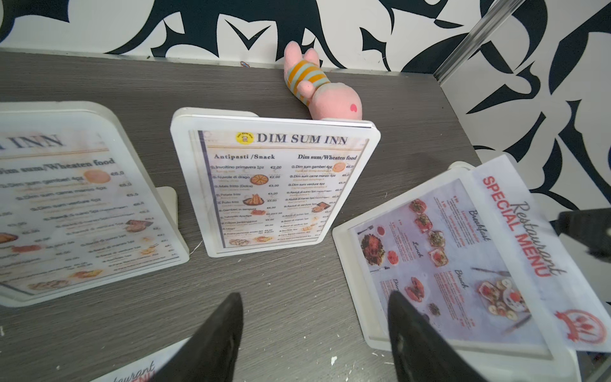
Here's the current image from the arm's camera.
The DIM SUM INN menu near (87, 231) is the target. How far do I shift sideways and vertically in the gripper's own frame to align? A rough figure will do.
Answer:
You'd move 20 centimeters left and 3 centimeters down.
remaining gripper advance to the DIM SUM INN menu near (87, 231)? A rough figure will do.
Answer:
9 centimeters.
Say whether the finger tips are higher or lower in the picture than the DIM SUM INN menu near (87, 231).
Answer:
In the picture, the finger tips appear lower than the DIM SUM INN menu near (87, 231).
